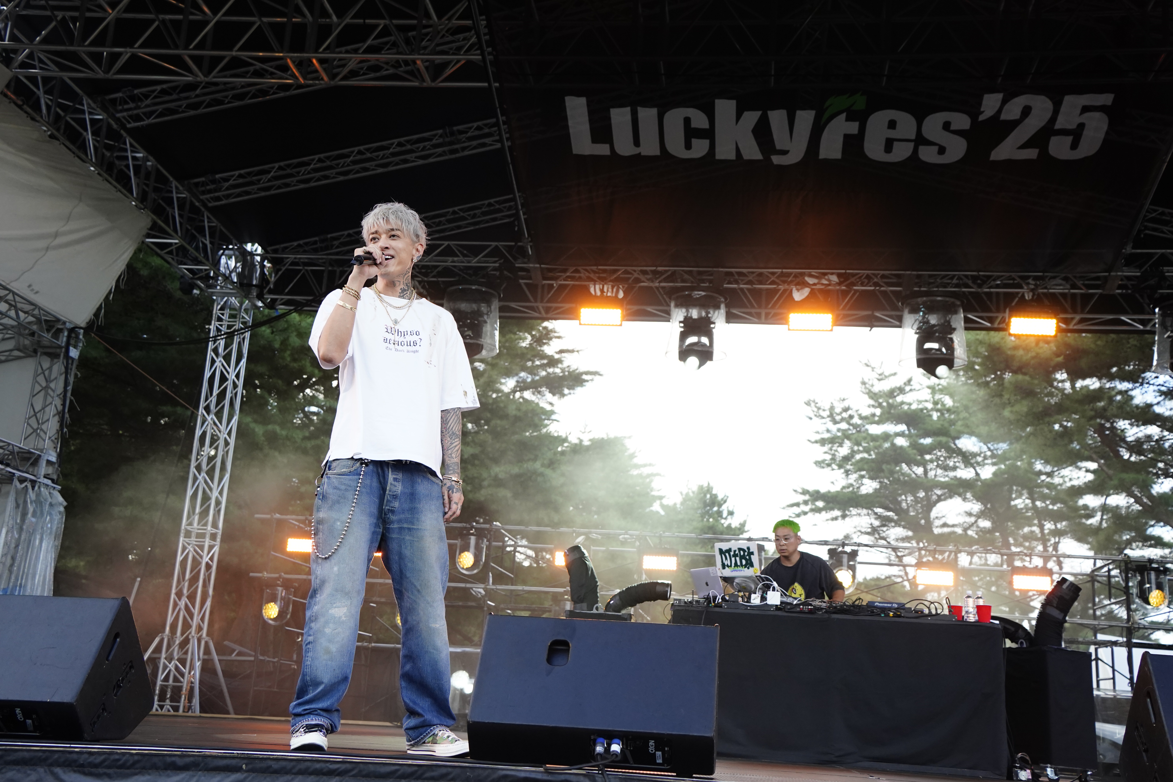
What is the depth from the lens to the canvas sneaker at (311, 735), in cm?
378.0
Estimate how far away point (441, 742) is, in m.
3.770
